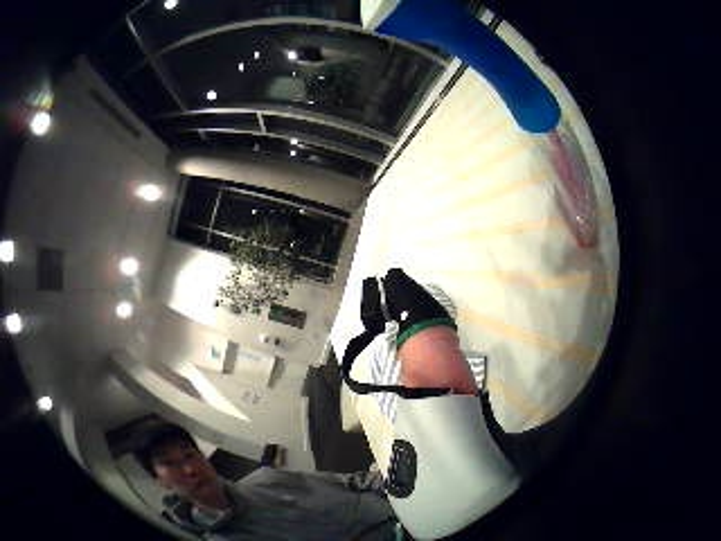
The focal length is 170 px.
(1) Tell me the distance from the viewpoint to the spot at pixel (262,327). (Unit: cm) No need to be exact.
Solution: 290 cm
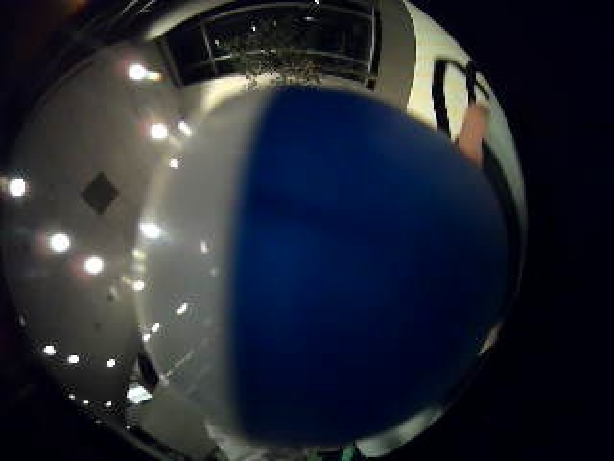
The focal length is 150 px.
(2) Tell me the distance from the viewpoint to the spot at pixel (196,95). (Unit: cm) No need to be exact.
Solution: 201 cm
